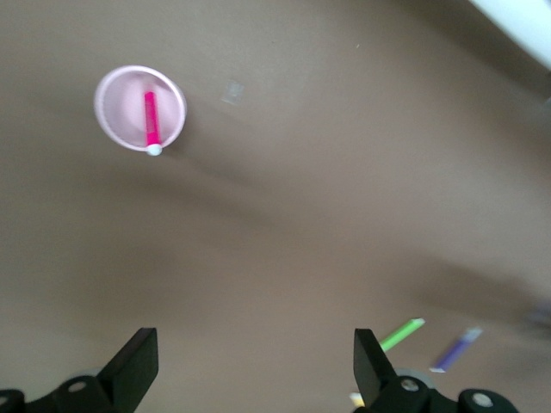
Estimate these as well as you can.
Input: From where this photo was taken, how far away is the point at (138, 207), in inches? Reply in plain English.
Output: From the look of it, the point at (138, 207) is 19.6 inches from the camera.
Input: Given the point at (67, 91) and the point at (513, 25), return the one closer to the camera. Reply in plain English.
Output: Checking the point at (67, 91) against the point at (513, 25), the one with less depth is the point at (67, 91).
Input: camera to the marker at pixel (152, 120) distance pls
Use inches. Reply in plain English.
Output: The distance between the lens and the marker at pixel (152, 120) is 15.3 inches.
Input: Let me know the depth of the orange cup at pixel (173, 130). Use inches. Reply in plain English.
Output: I'd need a view that shows the orange cup, and this one doesn't.
